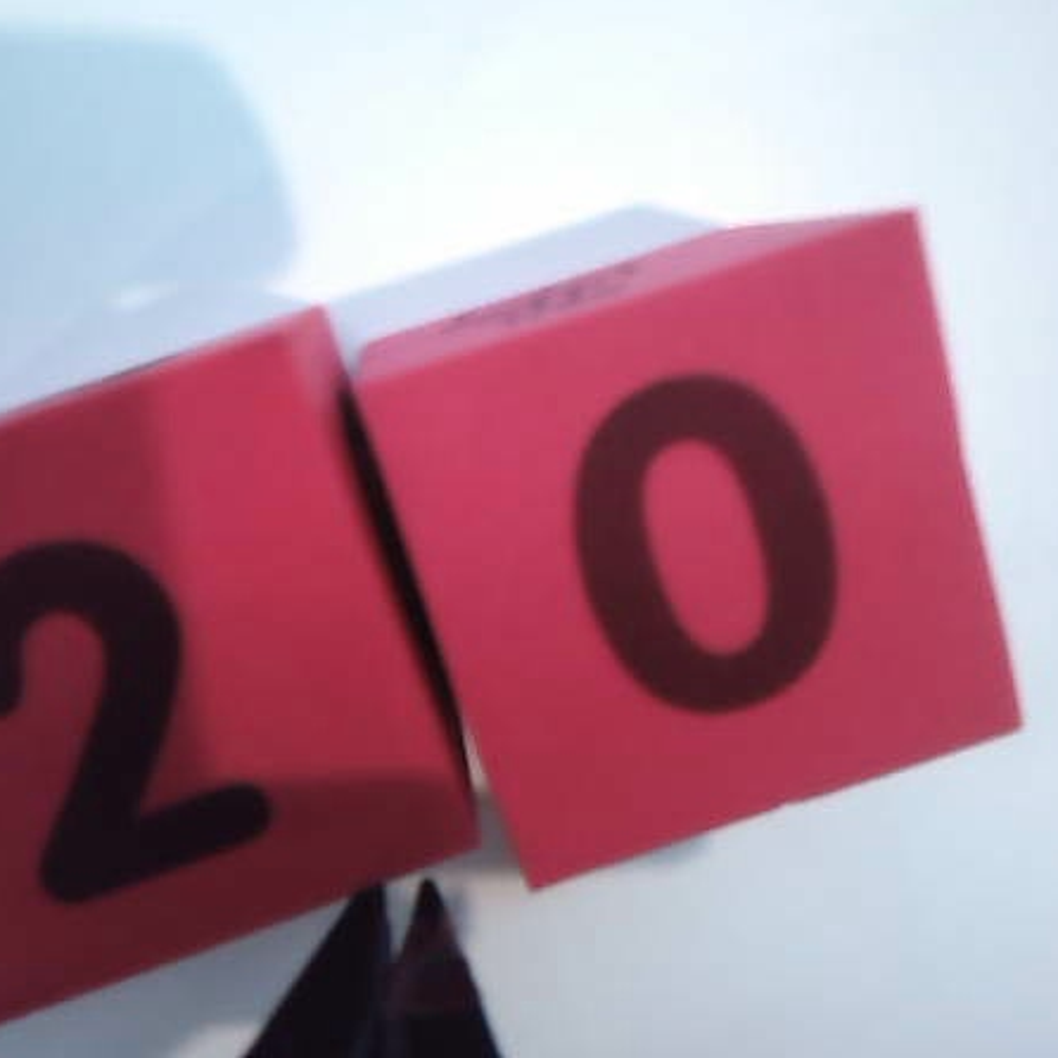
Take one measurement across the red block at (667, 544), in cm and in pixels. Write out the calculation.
Actual span: about 4.9 cm
Opposite edges: (433, 621), (956, 451)
Span in the image = sqrt((956 - 433)^2 + (621 - 451)^2) = 550 px
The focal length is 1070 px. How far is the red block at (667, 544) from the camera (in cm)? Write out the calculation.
Distance = focal length * actual span / span in the image = 1070 * 4.9 / 550 = 9.5 cm
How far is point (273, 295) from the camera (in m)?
0.137
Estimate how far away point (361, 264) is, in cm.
13.7
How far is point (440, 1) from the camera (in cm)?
13.2
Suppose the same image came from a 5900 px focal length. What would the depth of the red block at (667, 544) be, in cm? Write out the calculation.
Distance = focal length * actual span / span in the image = 5900 * 4.9 / 550 = 52.6 cm
